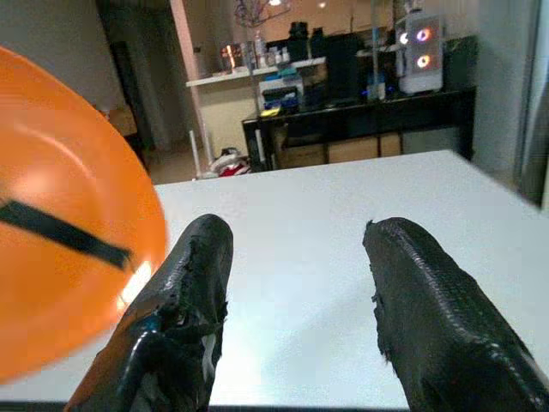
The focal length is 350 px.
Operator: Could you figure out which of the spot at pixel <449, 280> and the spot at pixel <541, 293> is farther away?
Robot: Between the spot at pixel <449, 280> and the spot at pixel <541, 293>, the greater distance from the camera belongs to the spot at pixel <541, 293>.
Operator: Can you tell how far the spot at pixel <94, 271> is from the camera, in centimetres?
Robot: The depth at the spot at pixel <94, 271> is 25cm.
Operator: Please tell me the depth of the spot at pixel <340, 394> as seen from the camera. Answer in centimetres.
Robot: From the lens, the spot at pixel <340, 394> is about 25cm away.
